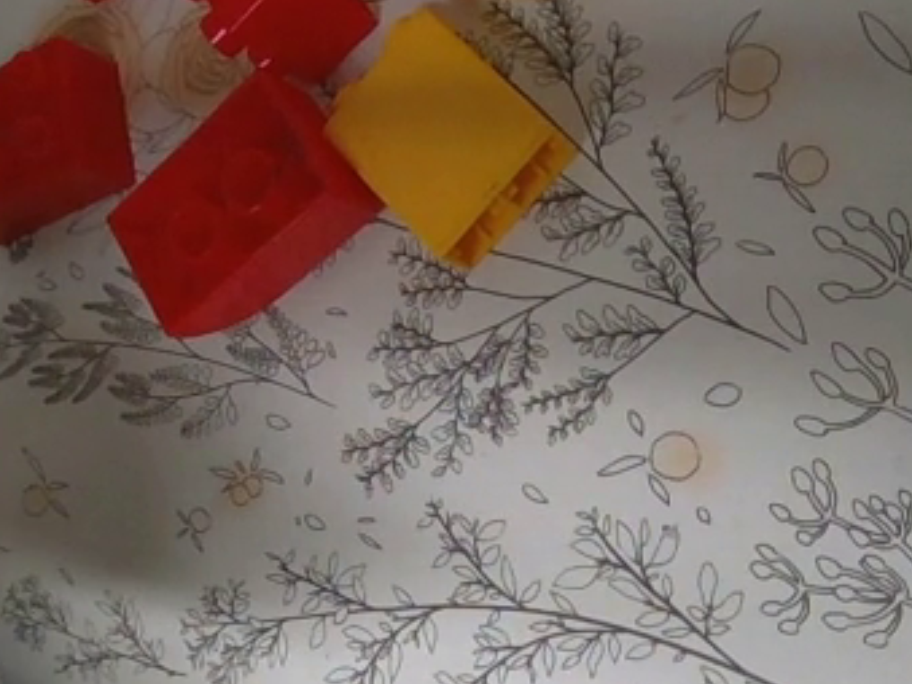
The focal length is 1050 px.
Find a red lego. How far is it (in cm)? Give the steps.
Location: (256, 200)
Edges: (145, 295), (324, 136)
Apparent span = √((324 - 145)² + (295 - 136)²) = 239 px
True span ≈ 4.9 cm
Depth = focal length × true span / apparent span = 1050 × 4.9 / 239 = 21.5 cm
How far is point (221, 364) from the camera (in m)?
0.238
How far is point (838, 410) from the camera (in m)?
0.179
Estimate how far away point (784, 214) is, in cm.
18.2
